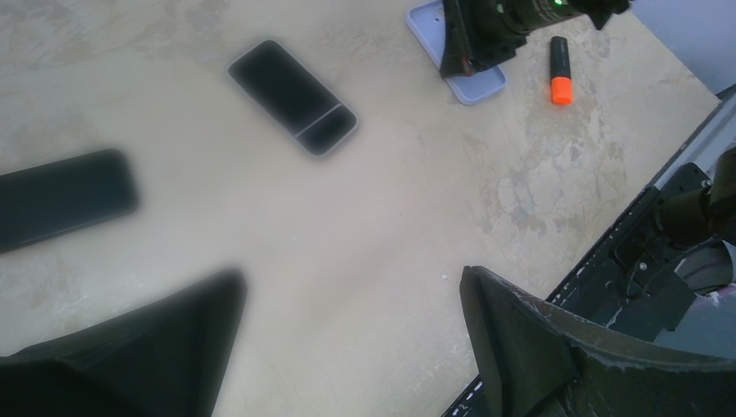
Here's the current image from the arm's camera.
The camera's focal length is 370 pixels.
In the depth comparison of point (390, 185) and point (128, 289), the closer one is point (128, 289).
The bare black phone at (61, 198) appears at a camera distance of 348 millimetres.
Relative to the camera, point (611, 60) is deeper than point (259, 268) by 171 millimetres.
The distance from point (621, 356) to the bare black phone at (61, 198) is 444 millimetres.
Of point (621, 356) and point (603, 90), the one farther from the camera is point (603, 90).
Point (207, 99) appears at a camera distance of 409 millimetres.
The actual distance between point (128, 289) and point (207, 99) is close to 212 millimetres.
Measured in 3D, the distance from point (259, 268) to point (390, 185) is 166 millimetres.
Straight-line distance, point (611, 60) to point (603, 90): 60 millimetres.
